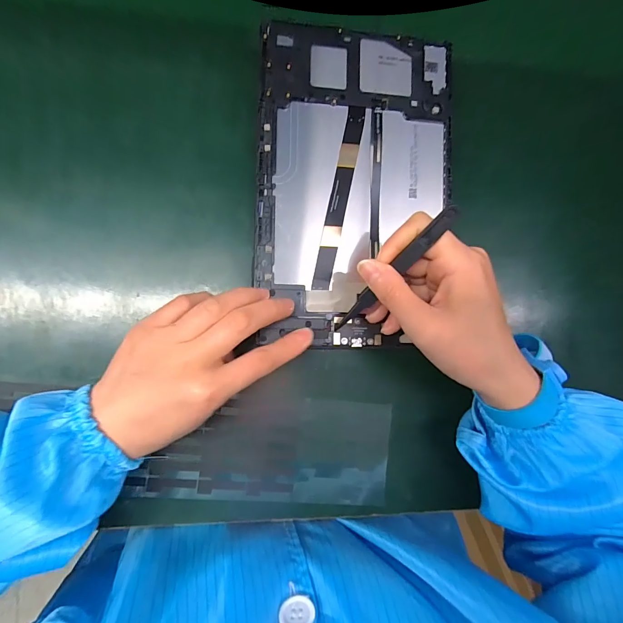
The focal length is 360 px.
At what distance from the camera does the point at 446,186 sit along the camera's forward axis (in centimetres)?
29.0

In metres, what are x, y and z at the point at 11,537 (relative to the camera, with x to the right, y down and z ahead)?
(-0.152, 0.115, 0.184)

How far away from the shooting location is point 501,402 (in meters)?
0.226

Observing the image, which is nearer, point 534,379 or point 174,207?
point 534,379

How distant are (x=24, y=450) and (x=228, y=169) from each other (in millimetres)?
224

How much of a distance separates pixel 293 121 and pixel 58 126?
174 millimetres

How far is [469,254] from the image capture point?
0.210 meters

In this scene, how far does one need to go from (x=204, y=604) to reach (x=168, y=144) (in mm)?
306

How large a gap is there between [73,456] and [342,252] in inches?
8.56

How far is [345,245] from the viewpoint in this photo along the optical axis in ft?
0.906

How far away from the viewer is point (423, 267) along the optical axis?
233 millimetres

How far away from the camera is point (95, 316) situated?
27.1 centimetres

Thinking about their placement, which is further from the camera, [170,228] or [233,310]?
[170,228]

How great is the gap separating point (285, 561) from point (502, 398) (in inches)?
6.76

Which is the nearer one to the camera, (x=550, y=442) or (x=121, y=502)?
(x=550, y=442)

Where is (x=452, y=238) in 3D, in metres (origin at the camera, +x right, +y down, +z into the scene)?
(0.083, -0.043, 0.213)

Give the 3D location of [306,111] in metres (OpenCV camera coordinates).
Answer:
(-0.004, -0.151, 0.274)

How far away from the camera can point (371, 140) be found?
0.279m

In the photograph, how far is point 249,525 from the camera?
10.91 inches

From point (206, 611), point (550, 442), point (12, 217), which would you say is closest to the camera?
point (206, 611)

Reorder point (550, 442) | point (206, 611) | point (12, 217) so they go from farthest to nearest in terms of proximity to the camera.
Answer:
point (12, 217), point (550, 442), point (206, 611)

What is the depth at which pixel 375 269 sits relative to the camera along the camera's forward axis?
224mm

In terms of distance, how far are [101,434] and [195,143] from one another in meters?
0.216
